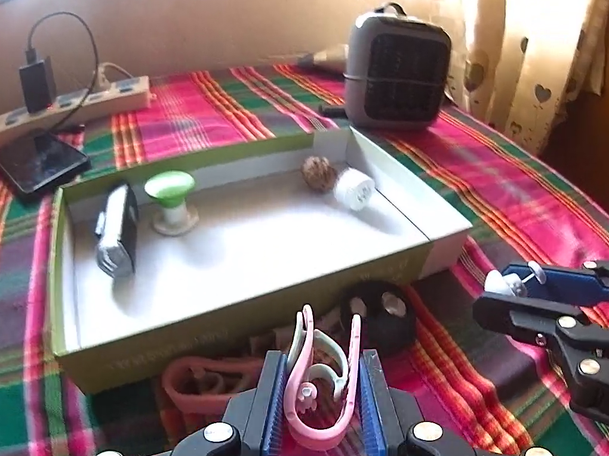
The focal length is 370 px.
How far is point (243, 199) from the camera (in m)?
0.268
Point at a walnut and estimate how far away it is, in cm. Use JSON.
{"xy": [319, 170], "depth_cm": 26.9}
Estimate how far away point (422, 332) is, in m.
0.202
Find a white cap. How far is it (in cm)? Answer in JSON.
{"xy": [353, 187], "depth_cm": 25.5}
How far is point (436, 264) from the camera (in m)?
0.227
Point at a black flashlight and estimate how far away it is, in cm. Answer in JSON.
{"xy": [116, 232], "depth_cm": 18.9}
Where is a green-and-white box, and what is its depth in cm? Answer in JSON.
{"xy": [226, 322], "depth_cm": 16.0}
